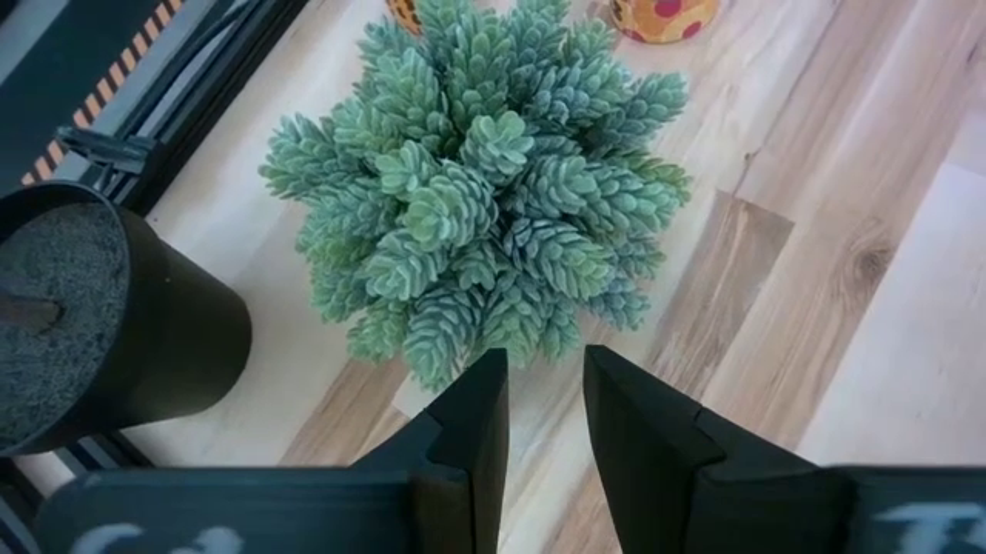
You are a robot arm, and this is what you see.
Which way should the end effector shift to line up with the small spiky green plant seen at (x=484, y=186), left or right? left
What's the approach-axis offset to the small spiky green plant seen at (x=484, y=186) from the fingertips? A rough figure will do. 0.05 metres
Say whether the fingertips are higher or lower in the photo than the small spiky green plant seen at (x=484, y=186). lower
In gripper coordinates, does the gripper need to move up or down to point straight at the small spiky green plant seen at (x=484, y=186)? up
